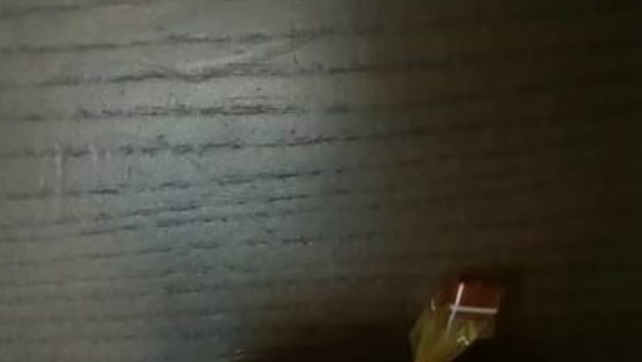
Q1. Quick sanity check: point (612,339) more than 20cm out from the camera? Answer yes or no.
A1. no

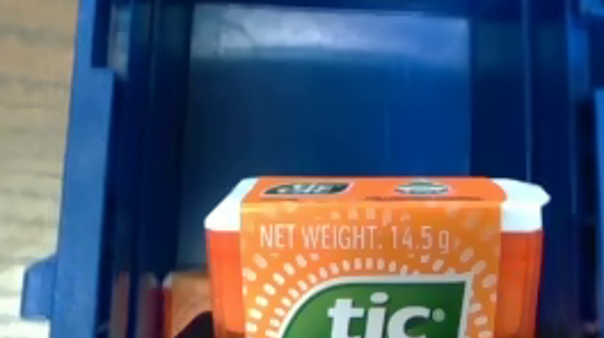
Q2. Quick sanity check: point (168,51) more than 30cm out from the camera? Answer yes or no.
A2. no

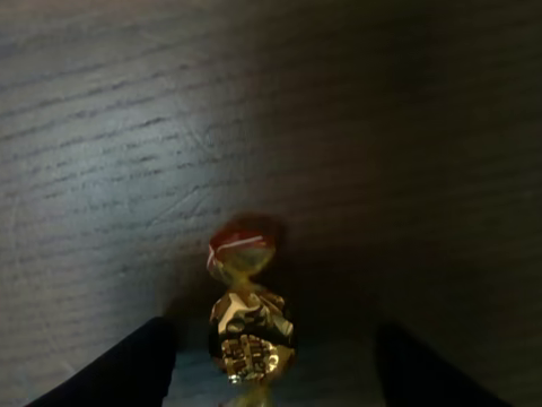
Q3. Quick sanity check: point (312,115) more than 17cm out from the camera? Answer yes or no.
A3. no

